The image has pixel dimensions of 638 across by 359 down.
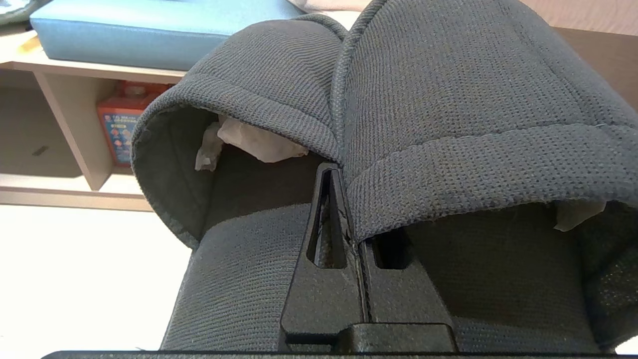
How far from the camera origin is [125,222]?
2.897 feet

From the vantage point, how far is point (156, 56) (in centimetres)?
64.7

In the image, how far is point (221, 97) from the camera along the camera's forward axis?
131 millimetres

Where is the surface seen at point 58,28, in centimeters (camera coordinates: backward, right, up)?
(-60.5, -49.7, 29.0)

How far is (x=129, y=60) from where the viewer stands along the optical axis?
25.50 inches

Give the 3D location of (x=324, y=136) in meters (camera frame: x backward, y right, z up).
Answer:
(-0.133, 0.002, 0.018)

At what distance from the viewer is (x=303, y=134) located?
12.9cm

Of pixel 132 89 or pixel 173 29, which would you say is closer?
pixel 173 29

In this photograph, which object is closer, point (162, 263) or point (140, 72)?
point (140, 72)

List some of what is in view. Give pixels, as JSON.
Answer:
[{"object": "slippers", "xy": [423, 99]}]

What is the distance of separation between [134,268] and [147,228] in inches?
4.85

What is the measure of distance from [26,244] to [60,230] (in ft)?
0.240

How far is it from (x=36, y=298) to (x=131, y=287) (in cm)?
19.2

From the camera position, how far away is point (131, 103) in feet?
2.772

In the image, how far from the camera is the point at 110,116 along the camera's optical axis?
831 millimetres

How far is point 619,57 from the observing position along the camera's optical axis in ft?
2.180

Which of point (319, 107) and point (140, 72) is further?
point (140, 72)

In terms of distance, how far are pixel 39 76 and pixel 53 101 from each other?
0.056m
